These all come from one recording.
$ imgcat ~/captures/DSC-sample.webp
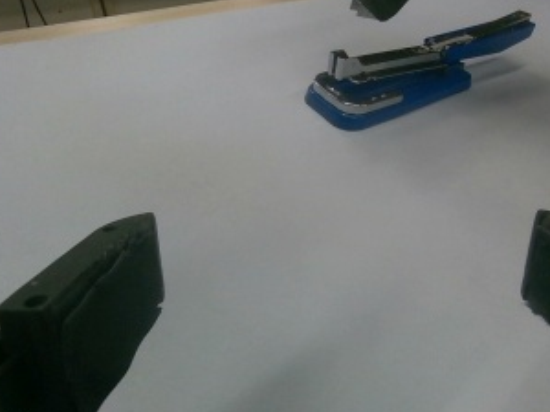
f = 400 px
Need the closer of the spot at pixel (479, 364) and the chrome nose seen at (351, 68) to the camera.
the spot at pixel (479, 364)
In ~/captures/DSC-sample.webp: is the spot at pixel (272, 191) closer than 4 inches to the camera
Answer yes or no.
no
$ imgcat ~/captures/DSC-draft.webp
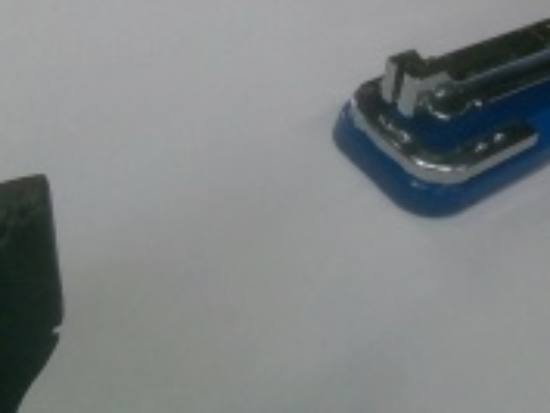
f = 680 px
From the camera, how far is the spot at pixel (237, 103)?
10.1 inches
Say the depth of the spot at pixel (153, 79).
10.5 inches
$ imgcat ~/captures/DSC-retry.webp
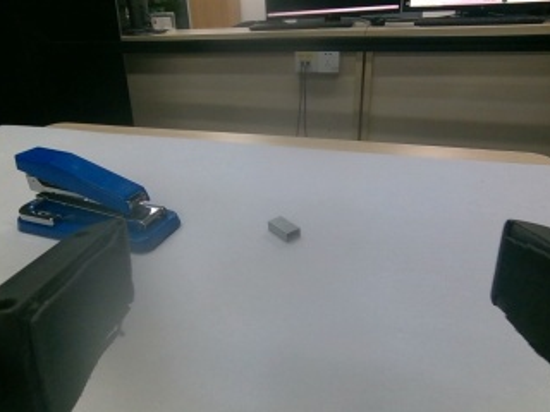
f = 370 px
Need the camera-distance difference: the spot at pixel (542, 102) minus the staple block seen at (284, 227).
40.2 inches
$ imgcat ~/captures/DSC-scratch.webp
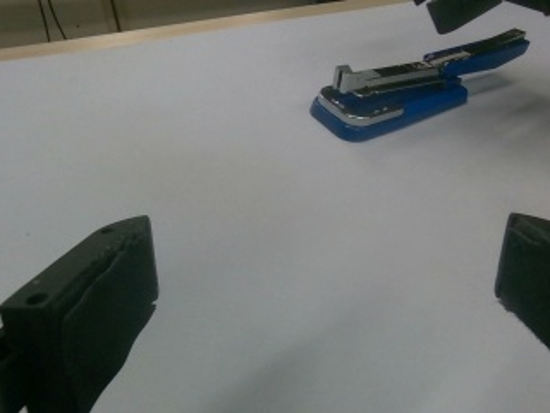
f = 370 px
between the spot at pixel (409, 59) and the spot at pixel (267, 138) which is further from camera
the spot at pixel (409, 59)
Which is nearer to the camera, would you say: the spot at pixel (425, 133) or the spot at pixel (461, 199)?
the spot at pixel (461, 199)
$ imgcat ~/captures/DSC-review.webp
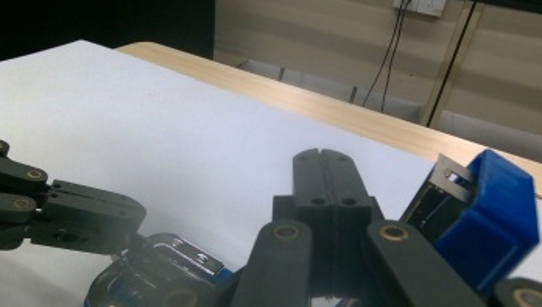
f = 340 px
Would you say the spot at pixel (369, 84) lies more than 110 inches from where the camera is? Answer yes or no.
no
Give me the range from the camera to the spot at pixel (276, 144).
11.7 inches
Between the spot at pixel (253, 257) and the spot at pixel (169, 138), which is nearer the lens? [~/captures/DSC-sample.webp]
the spot at pixel (253, 257)
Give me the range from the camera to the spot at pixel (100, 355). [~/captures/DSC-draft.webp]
7.2 inches
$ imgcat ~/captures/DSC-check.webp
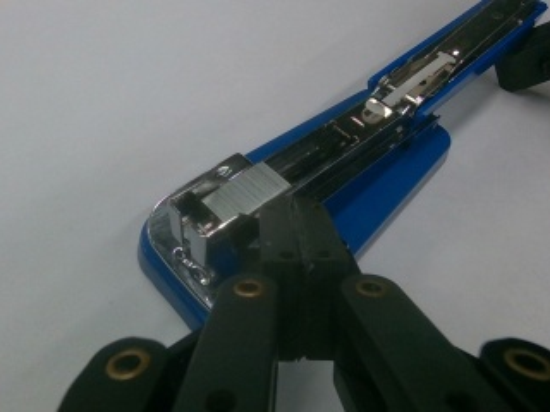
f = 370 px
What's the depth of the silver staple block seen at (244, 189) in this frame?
3.8 inches
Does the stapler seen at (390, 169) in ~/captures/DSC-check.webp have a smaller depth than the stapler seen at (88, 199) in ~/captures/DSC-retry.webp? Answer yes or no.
yes
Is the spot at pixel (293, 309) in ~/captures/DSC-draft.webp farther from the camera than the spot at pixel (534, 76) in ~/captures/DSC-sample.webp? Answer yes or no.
no
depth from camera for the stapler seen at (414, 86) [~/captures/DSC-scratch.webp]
11.1 inches
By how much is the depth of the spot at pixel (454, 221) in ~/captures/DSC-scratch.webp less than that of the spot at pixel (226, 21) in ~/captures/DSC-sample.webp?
7.4 inches
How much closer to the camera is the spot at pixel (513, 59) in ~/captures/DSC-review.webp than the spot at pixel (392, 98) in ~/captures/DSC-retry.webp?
12.3 inches
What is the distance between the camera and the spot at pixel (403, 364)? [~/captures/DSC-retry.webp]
6.9 inches
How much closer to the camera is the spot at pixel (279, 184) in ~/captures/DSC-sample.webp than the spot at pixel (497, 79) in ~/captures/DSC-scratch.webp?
4.8 inches
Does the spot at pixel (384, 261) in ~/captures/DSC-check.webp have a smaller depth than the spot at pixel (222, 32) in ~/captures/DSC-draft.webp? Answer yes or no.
yes
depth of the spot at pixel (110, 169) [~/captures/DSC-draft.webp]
9.1 inches
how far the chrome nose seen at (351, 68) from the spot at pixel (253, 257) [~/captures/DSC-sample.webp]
5.8 inches
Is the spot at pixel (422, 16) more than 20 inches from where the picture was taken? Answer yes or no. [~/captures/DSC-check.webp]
no
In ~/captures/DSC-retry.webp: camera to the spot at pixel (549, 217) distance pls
11.0 inches
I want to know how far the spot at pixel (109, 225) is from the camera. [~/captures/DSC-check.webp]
5.1 inches
